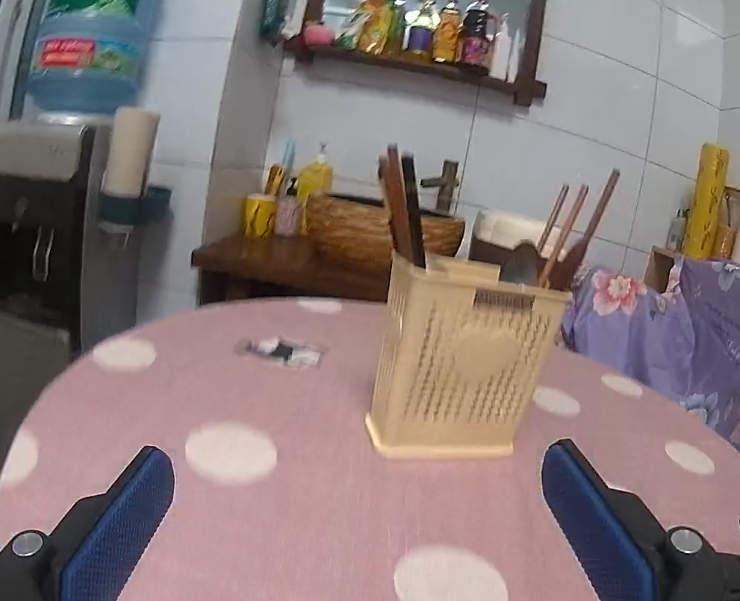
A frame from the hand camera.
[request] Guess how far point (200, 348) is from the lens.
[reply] 19.1 in
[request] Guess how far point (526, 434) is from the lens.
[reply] 16.9 in
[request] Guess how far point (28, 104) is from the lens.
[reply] 30.7 in
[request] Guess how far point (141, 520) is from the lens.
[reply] 3.4 in
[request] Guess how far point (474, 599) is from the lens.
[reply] 8.8 in
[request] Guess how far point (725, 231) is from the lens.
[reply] 41.4 in
